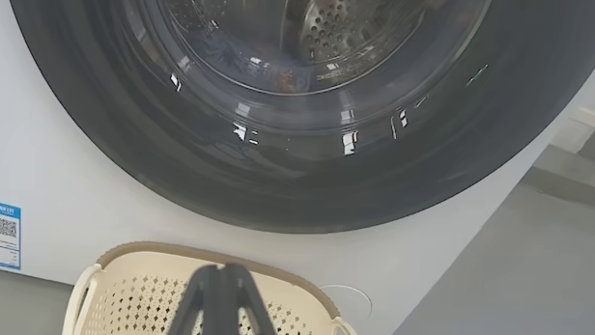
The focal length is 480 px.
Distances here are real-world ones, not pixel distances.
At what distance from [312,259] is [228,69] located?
24.2cm

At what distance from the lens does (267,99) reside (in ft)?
1.450

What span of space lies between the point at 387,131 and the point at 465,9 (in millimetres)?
115

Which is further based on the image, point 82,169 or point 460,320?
point 460,320

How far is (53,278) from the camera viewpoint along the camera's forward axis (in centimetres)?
53.1

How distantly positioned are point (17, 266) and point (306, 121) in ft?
1.241

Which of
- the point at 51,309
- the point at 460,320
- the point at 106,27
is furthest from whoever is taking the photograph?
the point at 460,320

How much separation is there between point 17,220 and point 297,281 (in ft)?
1.046

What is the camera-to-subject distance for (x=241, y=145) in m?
0.427

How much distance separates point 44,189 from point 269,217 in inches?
9.22

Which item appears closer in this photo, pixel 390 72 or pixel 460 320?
pixel 390 72

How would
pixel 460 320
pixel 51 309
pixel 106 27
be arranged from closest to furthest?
pixel 106 27
pixel 51 309
pixel 460 320

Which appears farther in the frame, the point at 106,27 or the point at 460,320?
the point at 460,320

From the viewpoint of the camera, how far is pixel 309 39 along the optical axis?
42.8 cm

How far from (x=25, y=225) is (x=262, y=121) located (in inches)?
11.30

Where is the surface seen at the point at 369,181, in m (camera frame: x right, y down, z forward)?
(0.066, 0.014, 0.447)

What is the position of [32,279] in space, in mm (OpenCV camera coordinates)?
(-327, 139, 543)

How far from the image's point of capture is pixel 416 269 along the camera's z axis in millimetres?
567

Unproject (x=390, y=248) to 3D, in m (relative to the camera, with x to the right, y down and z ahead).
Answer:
(0.105, 0.092, 0.546)

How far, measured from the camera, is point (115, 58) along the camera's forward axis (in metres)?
0.377

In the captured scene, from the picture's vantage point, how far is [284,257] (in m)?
0.541

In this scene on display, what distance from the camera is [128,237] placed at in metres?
0.505

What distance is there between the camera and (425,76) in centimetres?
43.4
